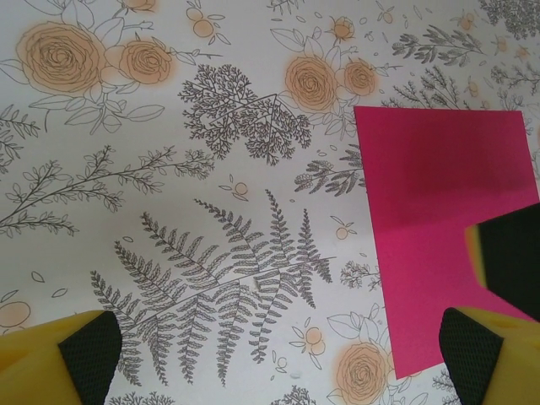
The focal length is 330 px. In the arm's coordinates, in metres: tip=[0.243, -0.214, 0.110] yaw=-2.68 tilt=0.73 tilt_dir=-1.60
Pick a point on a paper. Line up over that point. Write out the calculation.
Paper: at (439, 219)
Where the gripper would land: (211, 294)
Error right in the image ~ 0.172 m
Error up in the image ~ 0.046 m
Image right, in the arm's axes = (cos(yaw), sin(yaw)) = (cos(-2.68), sin(-2.68)) = (-0.895, -0.445)
Image up, in the arm's axes = (-sin(yaw), cos(yaw)) = (0.445, -0.895)
Move = error right * image right + error up * image up = 0.172 * (-0.895, -0.445) + 0.046 * (0.445, -0.895) = (-0.133, -0.118) m
New position = tip + move = (0.243, -0.214) + (-0.133, -0.118) = (0.110, -0.332) m
Length of the move = sqrt((-0.133)**2 + (-0.118)**2) = 0.178 m
Lined up to begin with (within 0.02 m)? 0.178 >= 0.02, so no
